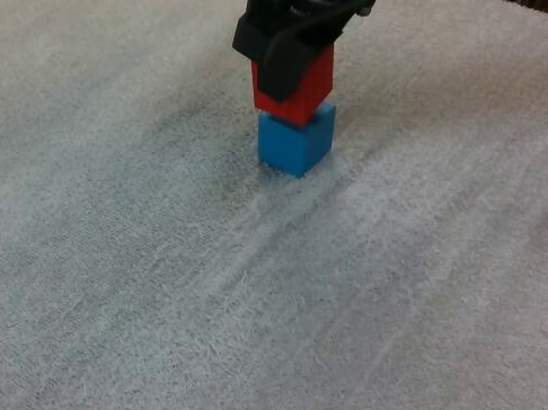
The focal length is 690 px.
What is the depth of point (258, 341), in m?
0.392
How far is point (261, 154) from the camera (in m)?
0.478
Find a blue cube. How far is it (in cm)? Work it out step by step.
Position in the image: (291, 148)
Opposite edges: (258, 139), (332, 139)
Size in pixels = 332 - 258 = 74 px
Actual size ≈ 5.0 cm
Depth = focal length · actual size / size in pixels = 690 · 5.0 / 74 = 46.6 cm
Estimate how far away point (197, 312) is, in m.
0.407
